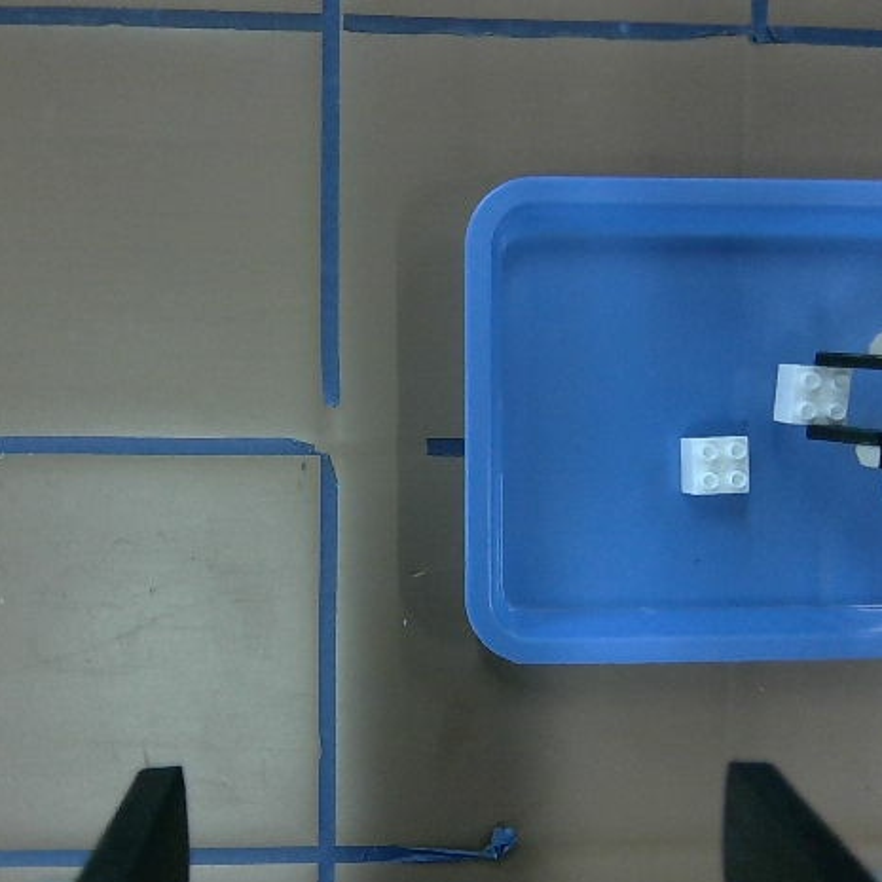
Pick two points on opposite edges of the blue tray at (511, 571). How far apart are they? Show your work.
Actual size ≈ 25.8 cm
Edges: (729, 181), (729, 661)
Size in the image = 661 - 181 = 480 px
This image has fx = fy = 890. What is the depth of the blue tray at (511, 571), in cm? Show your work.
Distance = focal length * actual size / size in the image = 890 * 25.8 / 480 = 47.8 cm
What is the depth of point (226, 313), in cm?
49.1
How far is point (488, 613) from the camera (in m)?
0.470
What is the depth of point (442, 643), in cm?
51.5
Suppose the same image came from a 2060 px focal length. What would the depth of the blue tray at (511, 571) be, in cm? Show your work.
Distance = focal length * actual size / size in the image = 2060 * 25.8 / 480 = 110.7 cm
